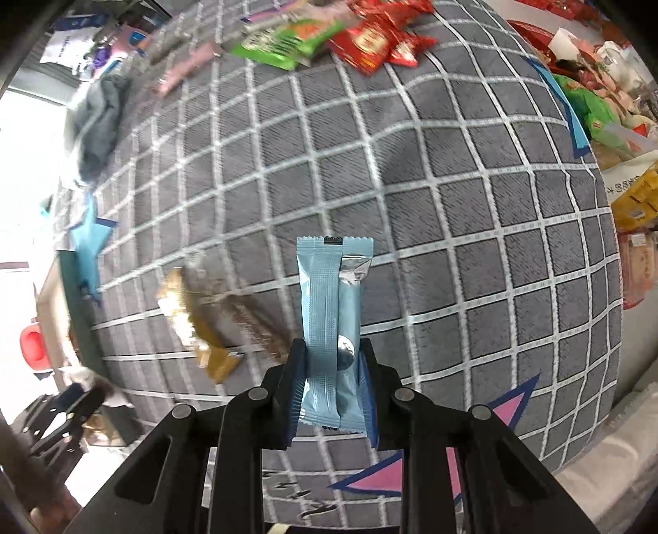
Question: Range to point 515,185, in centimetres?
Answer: Somewhere near 14.8 cm.

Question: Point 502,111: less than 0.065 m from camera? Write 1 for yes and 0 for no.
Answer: 0

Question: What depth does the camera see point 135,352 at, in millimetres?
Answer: Close to 220 mm.

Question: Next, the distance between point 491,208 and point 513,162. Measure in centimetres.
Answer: approx 5.0 cm

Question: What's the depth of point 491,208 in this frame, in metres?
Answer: That's 0.154 m.

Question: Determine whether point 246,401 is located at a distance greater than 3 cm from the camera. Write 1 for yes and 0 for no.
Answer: 1

